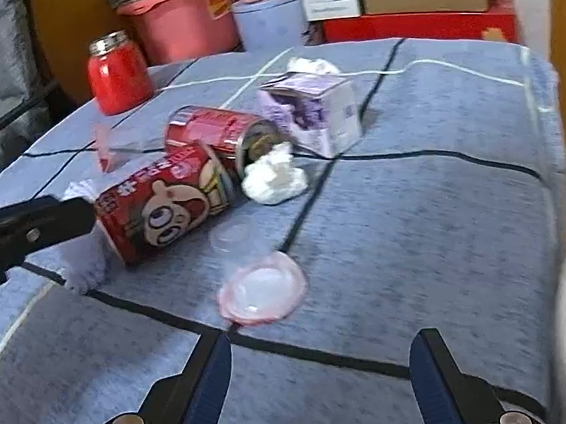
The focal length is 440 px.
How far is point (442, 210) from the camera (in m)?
0.244
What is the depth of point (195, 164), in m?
0.263
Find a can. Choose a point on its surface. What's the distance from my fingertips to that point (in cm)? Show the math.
Where the fingertips would meet: pixel (319, 352), depth ≈ 12.9 cm
Can: pixel (168, 198), depth ≈ 25.4 cm
Forward = object depth - fingertip depth = 25.4 - 12.9 = 12.5 cm
Right of the fingertips ≈ -9.0 cm
Down from the fingertips ≈ -5.7 cm
Distance = sqrt(forward^2 + right^2 + down^2) = sqrt(12.5^2 + (-9.0)^2 + (-5.7)^2) = 16.4 cm
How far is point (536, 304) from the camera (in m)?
0.189
